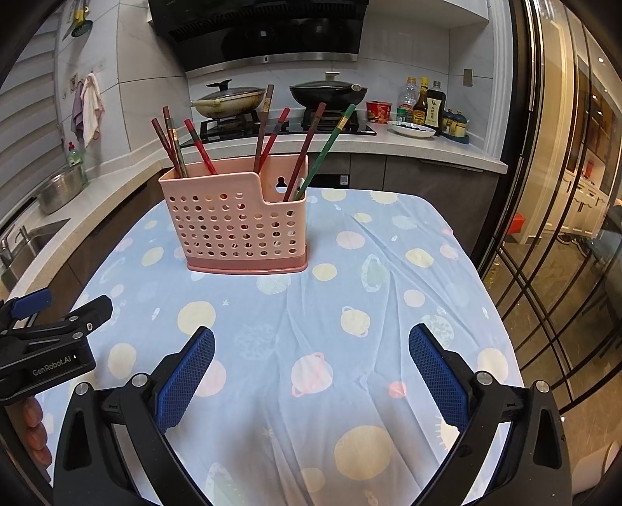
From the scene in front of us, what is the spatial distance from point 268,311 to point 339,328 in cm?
8.6

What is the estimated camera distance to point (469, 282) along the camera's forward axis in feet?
1.02

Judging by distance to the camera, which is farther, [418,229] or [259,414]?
[418,229]

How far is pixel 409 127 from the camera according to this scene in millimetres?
837

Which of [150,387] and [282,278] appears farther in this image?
[282,278]

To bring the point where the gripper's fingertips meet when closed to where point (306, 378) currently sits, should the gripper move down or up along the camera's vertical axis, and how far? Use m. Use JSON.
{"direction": "down", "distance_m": 0.078}

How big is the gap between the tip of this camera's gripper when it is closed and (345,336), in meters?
0.14

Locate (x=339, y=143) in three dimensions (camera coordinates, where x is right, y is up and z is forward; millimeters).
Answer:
(85, 367, 680)

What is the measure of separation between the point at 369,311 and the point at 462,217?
0.83 m

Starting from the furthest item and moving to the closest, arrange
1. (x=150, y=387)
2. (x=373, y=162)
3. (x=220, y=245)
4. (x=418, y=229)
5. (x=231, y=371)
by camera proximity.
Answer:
(x=373, y=162) > (x=418, y=229) > (x=220, y=245) > (x=231, y=371) > (x=150, y=387)

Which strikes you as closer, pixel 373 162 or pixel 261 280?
pixel 261 280

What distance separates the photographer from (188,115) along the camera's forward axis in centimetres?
103.8

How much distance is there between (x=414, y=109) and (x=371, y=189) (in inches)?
22.30

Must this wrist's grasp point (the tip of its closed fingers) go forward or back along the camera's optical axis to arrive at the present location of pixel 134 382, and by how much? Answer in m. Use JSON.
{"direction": "back", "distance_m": 0.068}

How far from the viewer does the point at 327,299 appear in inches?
11.60

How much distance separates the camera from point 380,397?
0.20 metres

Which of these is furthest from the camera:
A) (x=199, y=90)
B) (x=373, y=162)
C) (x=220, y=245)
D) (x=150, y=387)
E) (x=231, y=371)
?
(x=199, y=90)

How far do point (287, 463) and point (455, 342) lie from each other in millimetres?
222

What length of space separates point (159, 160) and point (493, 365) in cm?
102.3

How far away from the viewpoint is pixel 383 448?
0.526 ft

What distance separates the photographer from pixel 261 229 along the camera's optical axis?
287 mm

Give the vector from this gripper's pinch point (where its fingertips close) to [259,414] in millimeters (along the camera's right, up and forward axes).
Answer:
(-50, -105, 58)

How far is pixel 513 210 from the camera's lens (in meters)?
0.70

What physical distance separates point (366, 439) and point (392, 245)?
0.947 ft

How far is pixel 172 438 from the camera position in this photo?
15.6cm

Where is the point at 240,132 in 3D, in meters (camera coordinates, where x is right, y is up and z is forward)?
(-0.285, 0.511, 0.823)

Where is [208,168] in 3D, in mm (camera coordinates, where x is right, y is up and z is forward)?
(-139, 125, 284)
